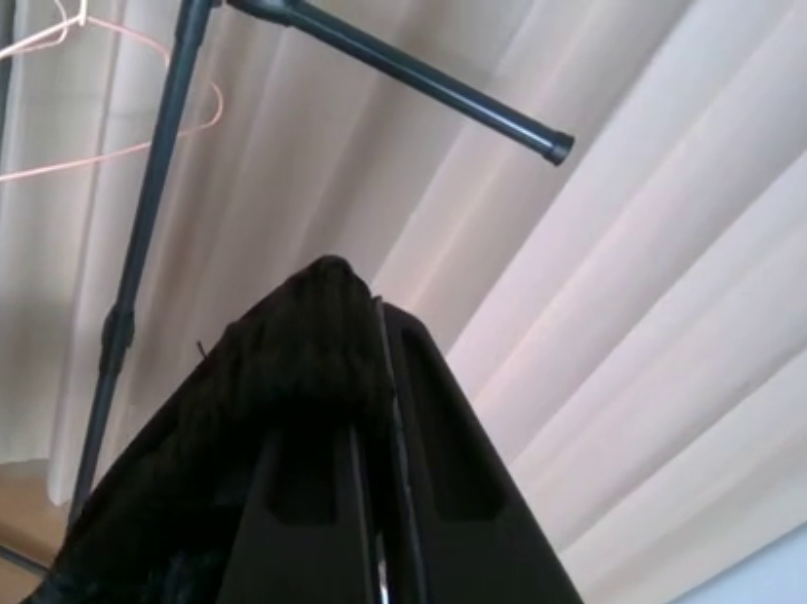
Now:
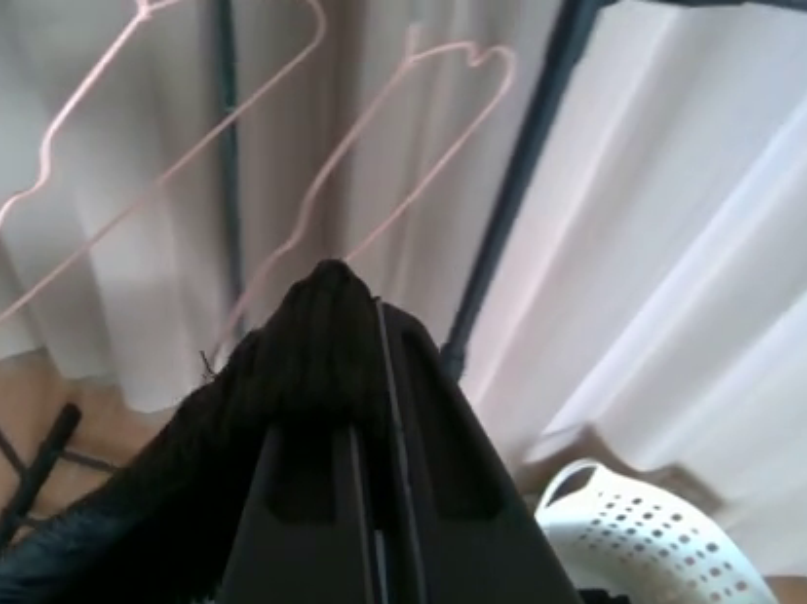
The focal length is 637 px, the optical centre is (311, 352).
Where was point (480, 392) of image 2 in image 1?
hidden
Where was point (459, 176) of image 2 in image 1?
[196, 207]
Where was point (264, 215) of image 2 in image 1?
[22, 202]
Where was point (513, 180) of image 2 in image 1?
[159, 139]
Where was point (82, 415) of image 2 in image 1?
out of view
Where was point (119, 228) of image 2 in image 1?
out of view
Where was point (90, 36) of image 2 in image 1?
out of view
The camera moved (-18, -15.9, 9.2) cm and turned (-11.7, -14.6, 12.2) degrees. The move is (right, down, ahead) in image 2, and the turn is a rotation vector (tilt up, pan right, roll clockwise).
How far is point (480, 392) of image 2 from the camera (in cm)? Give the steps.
Same point in image 1: hidden, so can't triangulate
Estimated depth ≈ 118.0 cm
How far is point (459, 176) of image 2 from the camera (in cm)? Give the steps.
Same point in image 1: (196, 207)
Lens distortion: small
Without the rotation = (196, 207) rotated by (11.7, 14.6, -12.2) degrees = (313, 78)
Shift in x = 313 - 459 = -146 px
Pixels from centre = 313 - 311 = 2 px
Depth = (focal length * move right - pixels from centre * move ahead) / shift = (637 * (-18) - 2 * 9.2) / (-146) = (-11466 - 18.4) / (-146) = -11484.4 / (-146) = 78.7 cm
